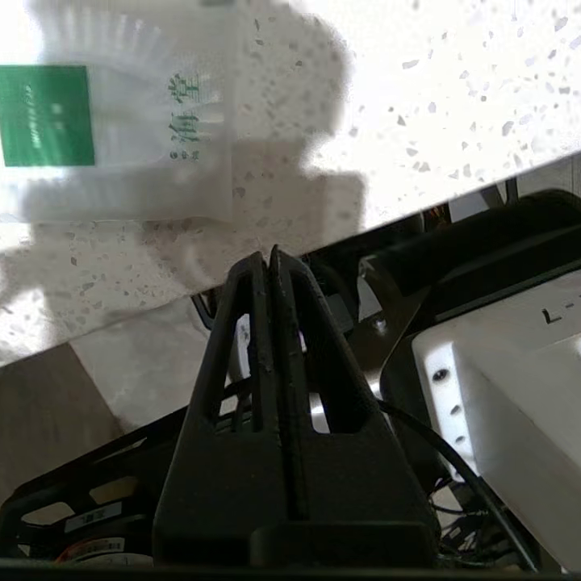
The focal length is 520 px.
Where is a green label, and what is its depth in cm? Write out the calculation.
Location: (43, 111)
Edges: (37, 65), (47, 165)
Size in pixels = √((47 - 37)² + (165 - 65)²) = 100 px
Actual size ≈ 2.9 cm
Distance from the camera = focal length · actual size / size in pixels = 520 · 2.9 / 100 = 15.1 cm
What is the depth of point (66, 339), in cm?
20.5
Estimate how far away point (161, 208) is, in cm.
17.4
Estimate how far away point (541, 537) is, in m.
0.306
